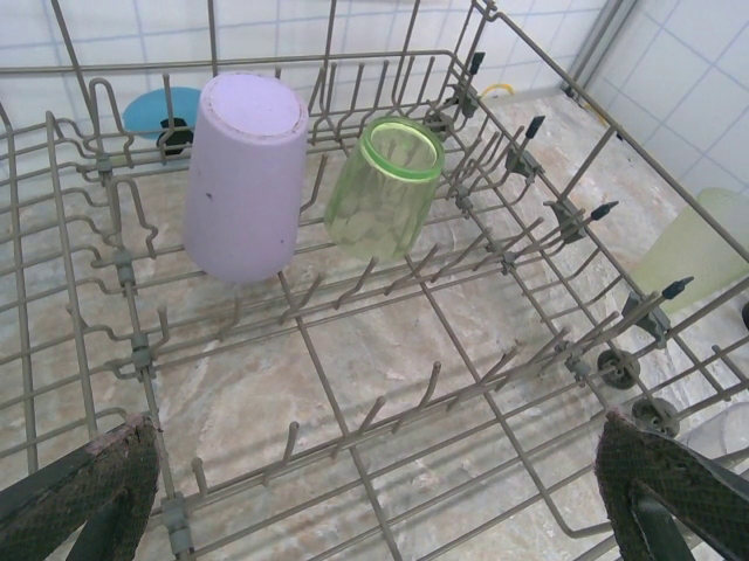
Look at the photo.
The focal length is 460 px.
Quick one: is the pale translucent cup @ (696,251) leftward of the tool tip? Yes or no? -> no
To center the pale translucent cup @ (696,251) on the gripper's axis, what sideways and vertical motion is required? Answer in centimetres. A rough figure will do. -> 29 centimetres right, 9 centimetres down
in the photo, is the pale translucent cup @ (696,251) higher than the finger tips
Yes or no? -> yes
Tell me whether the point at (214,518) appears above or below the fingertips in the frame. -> below
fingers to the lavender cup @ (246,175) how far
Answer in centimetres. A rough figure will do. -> 21 centimetres
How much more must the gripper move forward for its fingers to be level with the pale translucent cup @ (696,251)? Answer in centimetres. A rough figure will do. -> 31 centimetres
